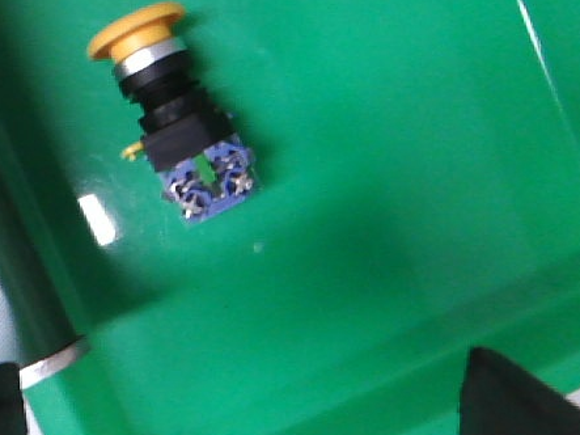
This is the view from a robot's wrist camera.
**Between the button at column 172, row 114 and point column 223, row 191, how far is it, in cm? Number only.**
3.4

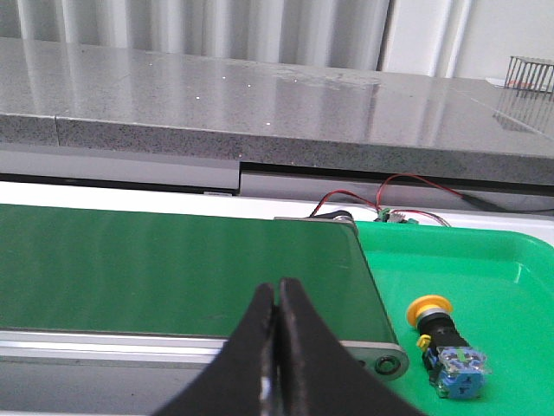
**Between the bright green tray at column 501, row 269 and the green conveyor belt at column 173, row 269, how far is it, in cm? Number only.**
33.7

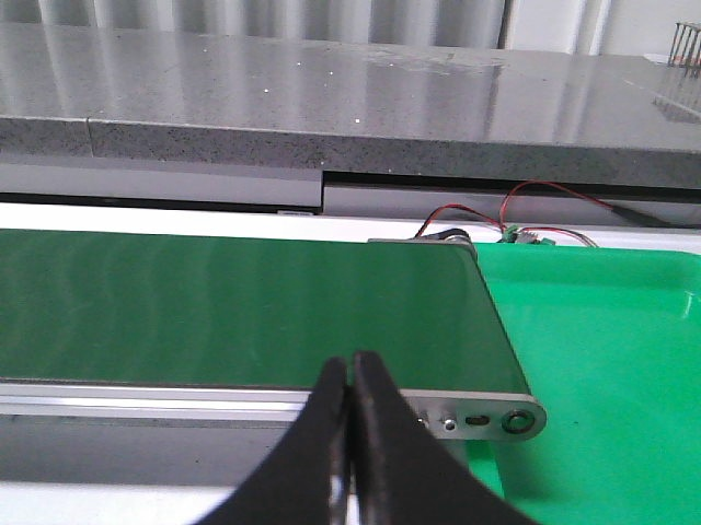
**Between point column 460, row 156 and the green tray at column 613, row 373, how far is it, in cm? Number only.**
23.3

